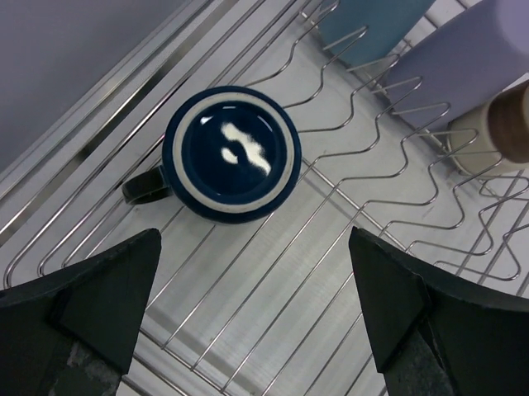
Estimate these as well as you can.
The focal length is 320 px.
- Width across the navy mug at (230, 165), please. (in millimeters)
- The navy mug at (230, 165): about 78 mm.
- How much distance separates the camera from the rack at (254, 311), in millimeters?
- Looks like 287 mm.
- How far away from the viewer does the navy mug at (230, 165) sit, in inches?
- About 7.2 in from the camera.
